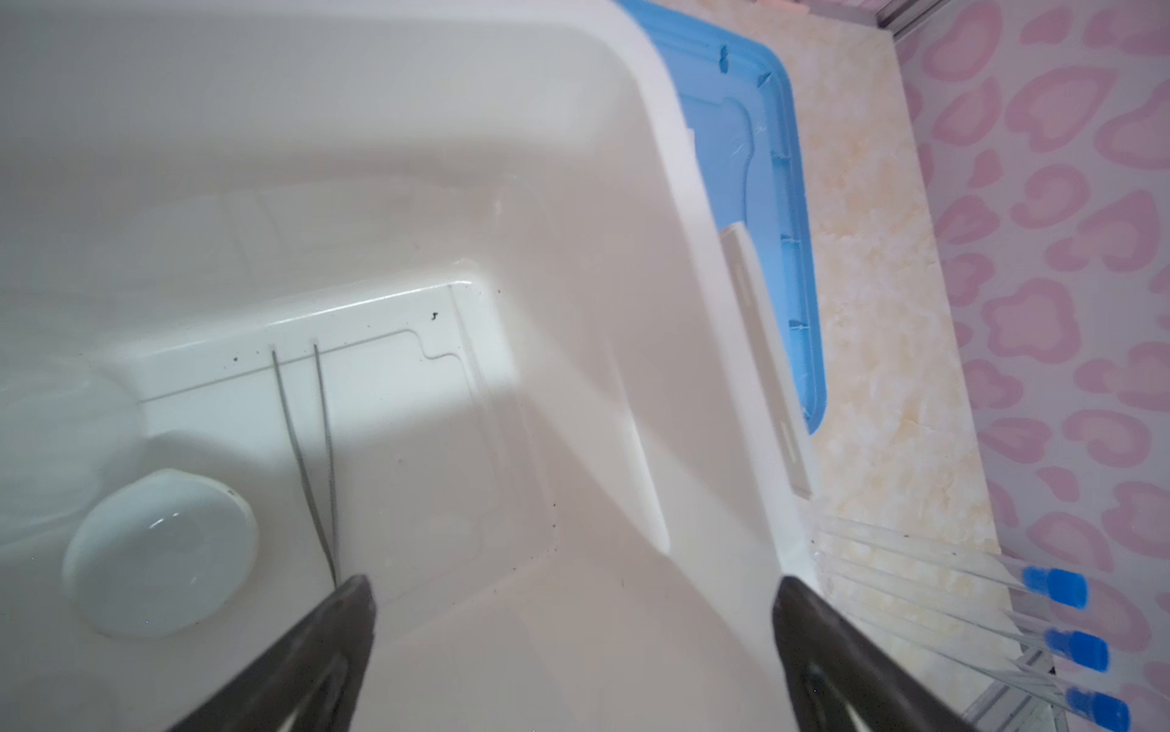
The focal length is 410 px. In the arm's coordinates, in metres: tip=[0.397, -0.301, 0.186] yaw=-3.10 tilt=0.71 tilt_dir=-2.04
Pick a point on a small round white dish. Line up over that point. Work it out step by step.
Small round white dish: at (162, 551)
Going straight down, the gripper lands at: (456, 494)
Offset right in the picture ~ -0.133 m
Offset up in the picture ~ -0.015 m
Picture right, in the arm's axes = (cos(yaw), sin(yaw)) = (cos(-3.10), sin(-3.10)) = (-0.999, -0.042)
Picture up, in the arm's axes = (-sin(yaw), cos(yaw)) = (0.042, -0.999)
Move = offset right * picture right + offset up * picture up = -0.133 * (-0.999, -0.042) + (-0.015) * (0.042, -0.999) = (0.132, 0.021) m
New position = tip + move = (0.397, -0.301) + (0.132, 0.021) = (0.529, -0.280) m
Length of the move = sqrt(0.132**2 + 0.021**2) = 0.134 m
Lined up before the move (within 0.02 m)? 0.134 >= 0.02, so no
